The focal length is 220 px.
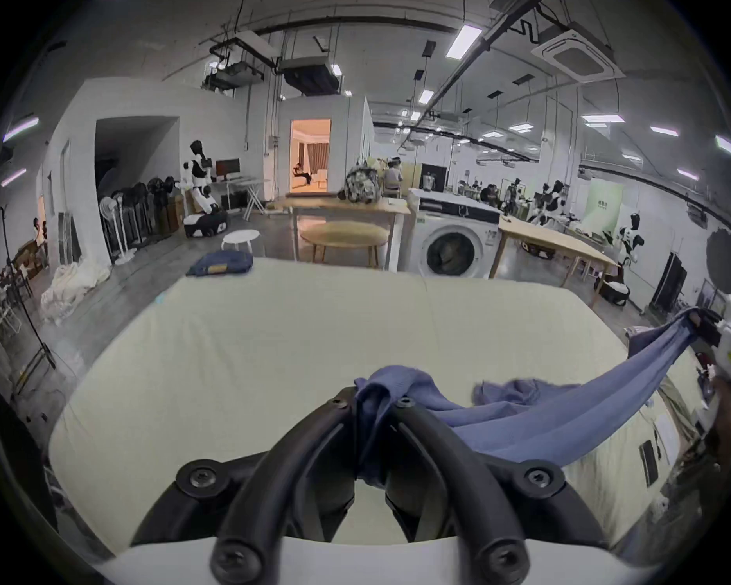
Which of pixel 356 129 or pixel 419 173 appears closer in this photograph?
pixel 356 129

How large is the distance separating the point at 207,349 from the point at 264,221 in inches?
159.77

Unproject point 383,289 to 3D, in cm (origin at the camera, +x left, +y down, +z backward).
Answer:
(-6.6, -1.1, -81.7)

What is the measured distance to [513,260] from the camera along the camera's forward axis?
330.5 centimetres

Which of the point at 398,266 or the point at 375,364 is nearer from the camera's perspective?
the point at 375,364

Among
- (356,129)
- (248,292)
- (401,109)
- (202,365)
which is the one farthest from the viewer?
(401,109)

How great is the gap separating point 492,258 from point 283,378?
154.2cm

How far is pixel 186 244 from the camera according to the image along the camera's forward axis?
2.67m

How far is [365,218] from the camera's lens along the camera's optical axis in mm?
1491

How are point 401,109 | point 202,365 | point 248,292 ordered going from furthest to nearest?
1. point 401,109
2. point 248,292
3. point 202,365

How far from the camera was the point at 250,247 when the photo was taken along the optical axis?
153.5 centimetres

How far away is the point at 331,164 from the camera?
17.735 ft

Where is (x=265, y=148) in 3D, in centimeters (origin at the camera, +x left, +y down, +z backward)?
(256.7, -367.4, -456.2)

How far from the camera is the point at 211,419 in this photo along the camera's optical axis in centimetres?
31.6

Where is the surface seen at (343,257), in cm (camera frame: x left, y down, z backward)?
(24.5, -40.3, -250.4)

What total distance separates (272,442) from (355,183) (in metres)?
1.54

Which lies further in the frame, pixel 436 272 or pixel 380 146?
pixel 380 146

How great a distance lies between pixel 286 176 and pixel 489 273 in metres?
6.03

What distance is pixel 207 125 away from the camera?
3.15 m

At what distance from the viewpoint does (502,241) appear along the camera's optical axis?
1.43 meters

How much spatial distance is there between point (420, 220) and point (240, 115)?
6.02m

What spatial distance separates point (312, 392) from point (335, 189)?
6.19m

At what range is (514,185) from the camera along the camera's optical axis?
5.08m
